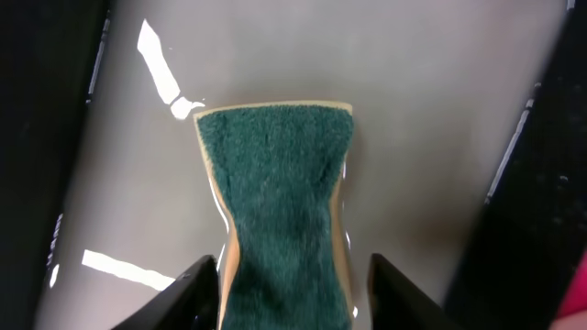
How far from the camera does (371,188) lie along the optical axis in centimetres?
13.0

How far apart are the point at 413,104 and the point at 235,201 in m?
0.084

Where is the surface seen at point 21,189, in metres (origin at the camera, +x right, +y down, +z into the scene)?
(-0.094, 0.008, 0.101)

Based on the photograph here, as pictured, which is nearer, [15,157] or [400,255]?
[15,157]

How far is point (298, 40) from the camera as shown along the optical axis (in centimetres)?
12.1

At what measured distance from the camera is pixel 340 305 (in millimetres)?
106

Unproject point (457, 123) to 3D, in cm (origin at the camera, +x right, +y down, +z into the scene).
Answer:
(7.1, -1.8, 12.8)

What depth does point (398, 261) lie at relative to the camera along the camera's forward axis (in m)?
0.135

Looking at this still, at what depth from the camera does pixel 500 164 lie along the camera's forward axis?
13.0 cm

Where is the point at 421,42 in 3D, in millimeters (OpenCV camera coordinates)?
(53, -51, 123)

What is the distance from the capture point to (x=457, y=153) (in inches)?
5.12

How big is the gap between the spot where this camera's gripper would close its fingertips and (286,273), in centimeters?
1.0

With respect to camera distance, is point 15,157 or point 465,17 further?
point 465,17

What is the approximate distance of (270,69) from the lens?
12.2cm

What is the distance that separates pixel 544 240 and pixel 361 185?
0.221ft

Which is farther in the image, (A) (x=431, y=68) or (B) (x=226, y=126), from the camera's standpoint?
(A) (x=431, y=68)

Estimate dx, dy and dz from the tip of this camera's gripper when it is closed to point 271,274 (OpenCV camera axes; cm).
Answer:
(-0.7, 0.4, 0.9)

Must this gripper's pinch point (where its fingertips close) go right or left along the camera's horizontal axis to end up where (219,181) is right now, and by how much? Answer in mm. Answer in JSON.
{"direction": "left", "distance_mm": 24}

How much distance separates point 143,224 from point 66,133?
0.046m

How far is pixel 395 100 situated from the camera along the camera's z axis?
0.126 m

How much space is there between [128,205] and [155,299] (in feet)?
0.239

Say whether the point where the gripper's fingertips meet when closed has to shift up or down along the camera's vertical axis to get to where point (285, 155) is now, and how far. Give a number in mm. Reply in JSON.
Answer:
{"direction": "up", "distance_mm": 37}

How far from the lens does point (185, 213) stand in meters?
0.128

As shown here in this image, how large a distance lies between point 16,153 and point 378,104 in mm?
131

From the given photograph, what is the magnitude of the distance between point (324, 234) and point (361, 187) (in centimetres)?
3.5
